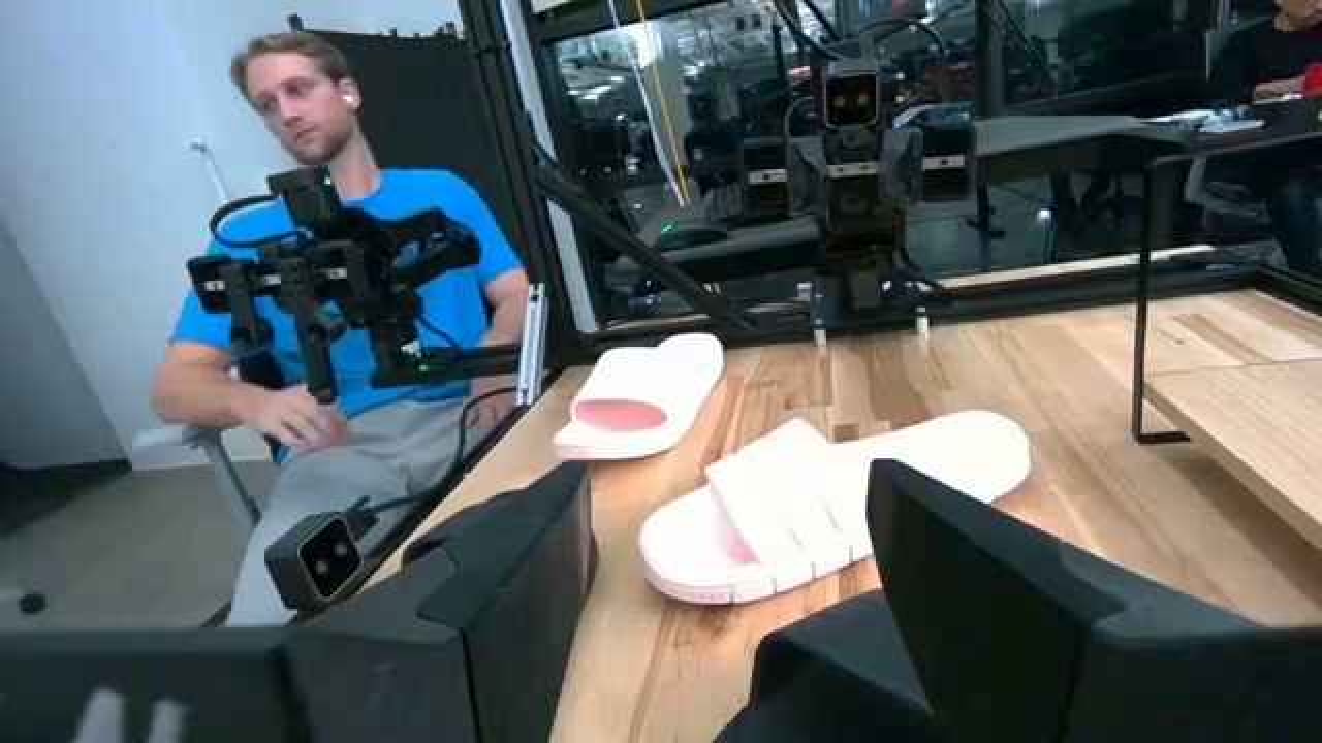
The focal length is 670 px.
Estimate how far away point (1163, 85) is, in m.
3.107
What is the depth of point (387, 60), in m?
3.212
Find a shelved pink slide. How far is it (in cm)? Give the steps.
Location: (765, 529)
Edges: (797, 420), (859, 558)
Size in pixels = √((859 − 797)² + (558 − 420)²) = 151 px
Actual size ≈ 8.6 cm
Distance = focal length × actual size / size in pixels = 670 × 8.6 / 151 = 38.2 cm
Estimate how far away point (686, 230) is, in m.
1.113
